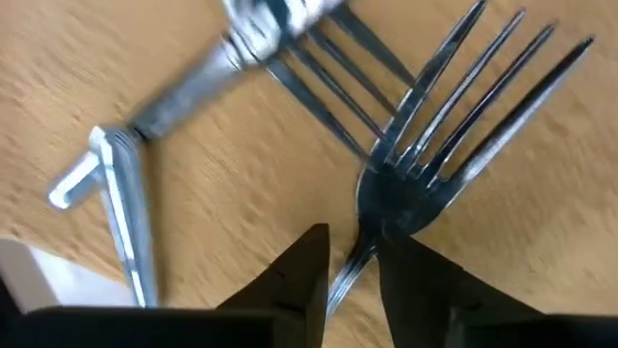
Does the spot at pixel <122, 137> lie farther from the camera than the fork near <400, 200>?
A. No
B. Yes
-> B. Yes
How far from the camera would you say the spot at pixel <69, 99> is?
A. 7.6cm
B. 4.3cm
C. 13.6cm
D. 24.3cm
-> C. 13.6cm
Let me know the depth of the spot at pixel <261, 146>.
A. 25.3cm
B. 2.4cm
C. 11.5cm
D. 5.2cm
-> C. 11.5cm
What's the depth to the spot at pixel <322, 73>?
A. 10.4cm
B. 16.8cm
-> A. 10.4cm
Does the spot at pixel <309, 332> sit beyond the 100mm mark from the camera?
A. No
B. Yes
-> A. No
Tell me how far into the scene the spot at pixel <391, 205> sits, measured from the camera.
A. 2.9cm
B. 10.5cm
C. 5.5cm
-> B. 10.5cm
